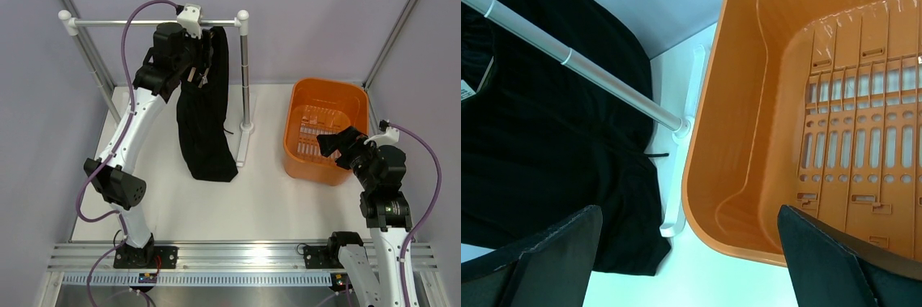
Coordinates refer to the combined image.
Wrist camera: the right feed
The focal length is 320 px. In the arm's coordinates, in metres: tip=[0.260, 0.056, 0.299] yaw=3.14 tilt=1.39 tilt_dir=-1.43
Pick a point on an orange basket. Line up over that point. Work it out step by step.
Orange basket: at (753, 137)
Going straight down, the gripper lands at: (841, 280)
Gap right in the picture ~ -0.058 m
Gap up in the picture ~ 0.179 m
Picture right, in the arm's axes = (cos(yaw), sin(yaw)) = (cos(3.14), sin(3.14)) = (-1.000, 0.002)
Picture up, in the arm's axes = (-sin(yaw), cos(yaw)) = (-0.002, -1.000)
Move = gap right * picture right + gap up * picture up = -0.058 * (-1.000, 0.002) + 0.179 * (-0.002, -1.000) = (0.058, -0.179) m
Goal = tip + move = (0.260, 0.056) + (0.058, -0.179) = (0.318, -0.123) m
Distance to move = sqrt(0.058**2 + (-0.179)**2) = 0.188 m
Lined up to begin with (within 0.02 m)? 0.188 >= 0.02, so no
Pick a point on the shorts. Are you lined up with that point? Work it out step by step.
Shorts: at (535, 152)
Going straight down, the gripper lands at: (841, 280)
Gap right in the picture ~ -0.350 m
Gap up in the picture ~ 0.193 m
Picture right, in the arm's axes = (cos(yaw), sin(yaw)) = (cos(3.14), sin(3.14)) = (-1.000, 0.002)
Picture up, in the arm's axes = (-sin(yaw), cos(yaw)) = (-0.002, -1.000)
Move = gap right * picture right + gap up * picture up = -0.350 * (-1.000, 0.002) + 0.193 * (-0.002, -1.000) = (0.350, -0.194) m
Goal = tip + move = (0.260, 0.056) + (0.350, -0.194) = (0.610, -0.138) m
Distance to move = sqrt(0.350**2 + (-0.194)**2) = 0.400 m
Lined up (within 0.02 m)? 0.400 >= 0.02, so no
